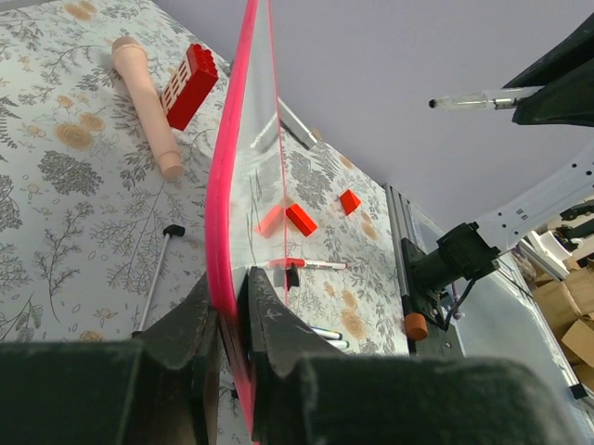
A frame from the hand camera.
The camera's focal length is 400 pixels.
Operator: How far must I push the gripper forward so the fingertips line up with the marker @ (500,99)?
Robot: Around 103 millimetres.
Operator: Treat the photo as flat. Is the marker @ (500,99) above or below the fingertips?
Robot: Above.
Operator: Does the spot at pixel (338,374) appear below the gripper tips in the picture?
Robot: Yes.
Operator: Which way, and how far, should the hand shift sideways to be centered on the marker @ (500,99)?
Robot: Right 139 millimetres.
